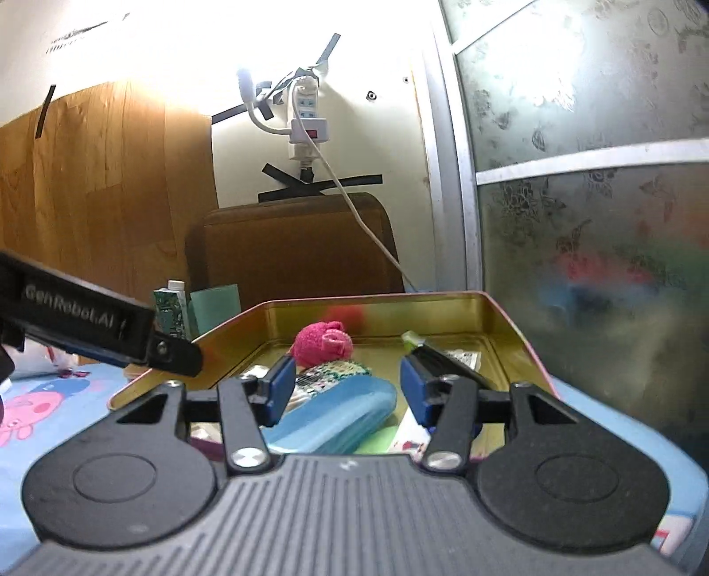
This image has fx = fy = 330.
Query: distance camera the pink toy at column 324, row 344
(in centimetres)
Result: 35.6 cm
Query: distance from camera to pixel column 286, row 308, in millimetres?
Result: 464 mm
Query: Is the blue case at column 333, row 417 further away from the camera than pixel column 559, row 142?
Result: no
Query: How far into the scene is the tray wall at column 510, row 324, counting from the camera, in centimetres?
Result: 27.2 cm
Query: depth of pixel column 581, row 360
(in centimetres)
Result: 38.3 cm
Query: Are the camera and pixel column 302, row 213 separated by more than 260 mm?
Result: yes
